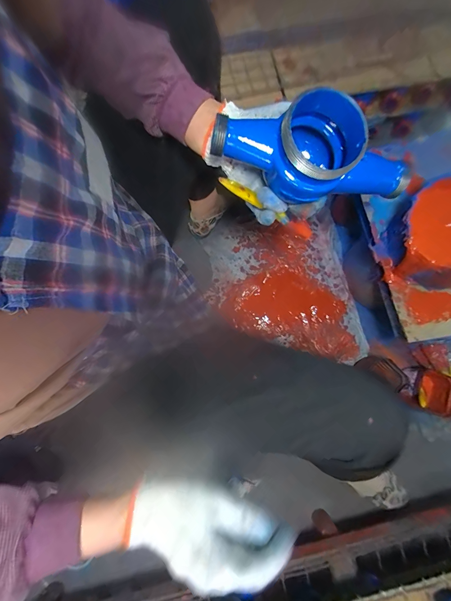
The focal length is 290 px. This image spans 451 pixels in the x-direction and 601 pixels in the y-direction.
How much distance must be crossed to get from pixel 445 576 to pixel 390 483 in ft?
0.551

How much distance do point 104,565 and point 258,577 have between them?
57.4 cm

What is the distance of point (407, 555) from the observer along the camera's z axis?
1.795 ft

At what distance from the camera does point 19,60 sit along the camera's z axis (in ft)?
0.503

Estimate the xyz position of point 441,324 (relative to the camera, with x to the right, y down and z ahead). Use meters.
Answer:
(0.357, 0.040, 0.476)

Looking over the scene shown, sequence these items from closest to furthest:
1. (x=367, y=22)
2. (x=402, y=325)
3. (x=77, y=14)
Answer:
(x=77, y=14) → (x=402, y=325) → (x=367, y=22)

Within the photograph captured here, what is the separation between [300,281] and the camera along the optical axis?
74.5 centimetres

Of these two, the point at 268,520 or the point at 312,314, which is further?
the point at 312,314

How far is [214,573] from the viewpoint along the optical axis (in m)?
0.234

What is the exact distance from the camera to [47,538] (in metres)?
0.234

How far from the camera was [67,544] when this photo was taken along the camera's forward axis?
9.29 inches

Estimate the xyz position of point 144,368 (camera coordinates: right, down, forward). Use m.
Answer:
(-0.099, 0.083, 0.350)

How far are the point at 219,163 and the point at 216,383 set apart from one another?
0.267 meters

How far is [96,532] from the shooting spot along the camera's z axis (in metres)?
0.259

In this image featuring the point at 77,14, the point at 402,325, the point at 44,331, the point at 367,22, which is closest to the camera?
the point at 44,331

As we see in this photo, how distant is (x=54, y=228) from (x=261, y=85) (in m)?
0.699

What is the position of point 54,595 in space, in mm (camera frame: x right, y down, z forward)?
(-341, 589, 574)

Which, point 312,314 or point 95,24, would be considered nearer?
point 95,24

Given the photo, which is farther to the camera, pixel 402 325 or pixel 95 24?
pixel 402 325

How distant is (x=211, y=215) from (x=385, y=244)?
1.323 feet

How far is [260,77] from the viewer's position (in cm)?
66.6

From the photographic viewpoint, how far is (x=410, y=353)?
69.9cm

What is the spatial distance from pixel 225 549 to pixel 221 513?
0.98 inches
